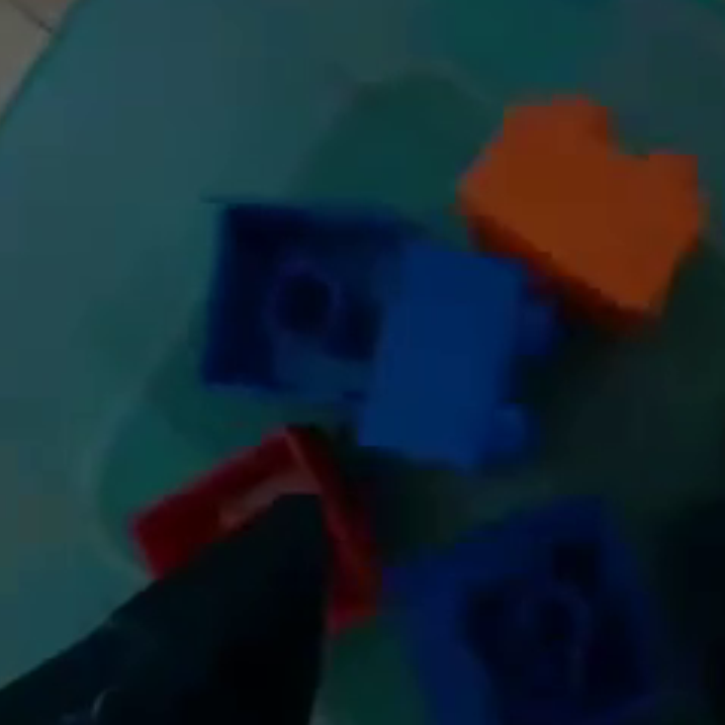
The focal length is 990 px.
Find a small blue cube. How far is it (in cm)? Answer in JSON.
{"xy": [301, 280], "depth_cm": 15.2}
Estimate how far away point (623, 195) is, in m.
0.140
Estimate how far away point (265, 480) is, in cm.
15.4
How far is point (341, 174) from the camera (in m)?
0.180
